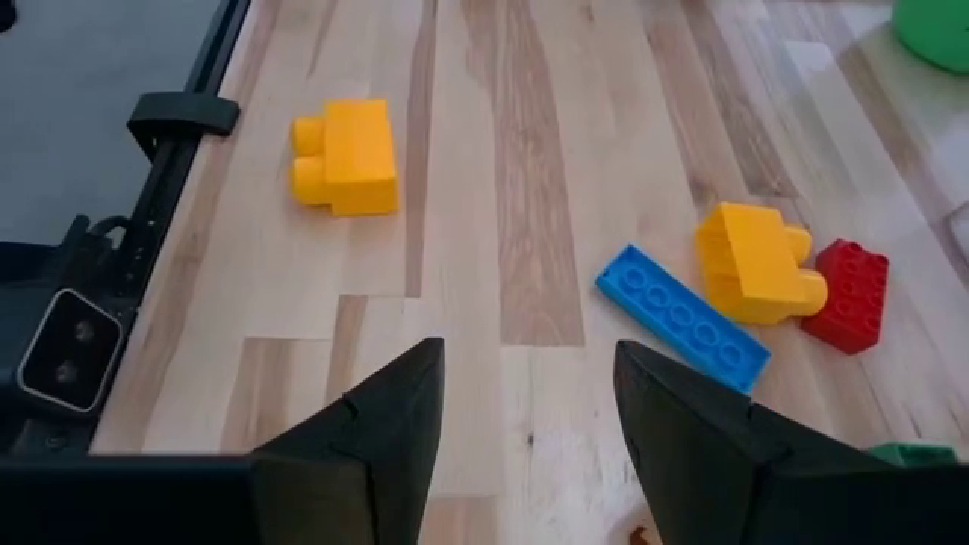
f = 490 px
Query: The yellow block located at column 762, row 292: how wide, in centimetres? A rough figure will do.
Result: 6 centimetres
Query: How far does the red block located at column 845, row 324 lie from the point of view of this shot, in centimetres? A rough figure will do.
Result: 27 centimetres
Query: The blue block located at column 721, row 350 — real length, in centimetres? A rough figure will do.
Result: 10 centimetres
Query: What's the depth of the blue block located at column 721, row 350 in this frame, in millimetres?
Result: 263 millimetres
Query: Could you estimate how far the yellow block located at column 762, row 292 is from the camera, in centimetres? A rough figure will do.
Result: 26 centimetres
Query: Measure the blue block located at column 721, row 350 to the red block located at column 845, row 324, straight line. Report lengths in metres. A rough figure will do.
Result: 0.08 metres
